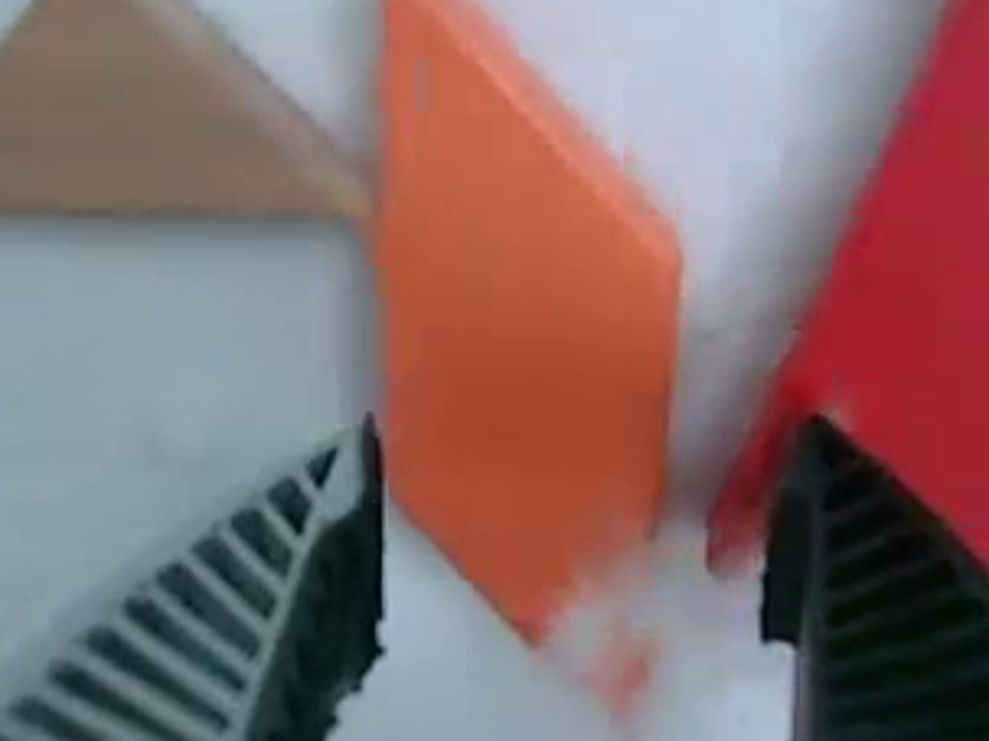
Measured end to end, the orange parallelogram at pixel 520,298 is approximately 2.3 inches.
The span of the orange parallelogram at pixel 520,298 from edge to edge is 1.1 inches.
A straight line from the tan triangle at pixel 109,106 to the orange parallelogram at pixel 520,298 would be 1.7 inches long.
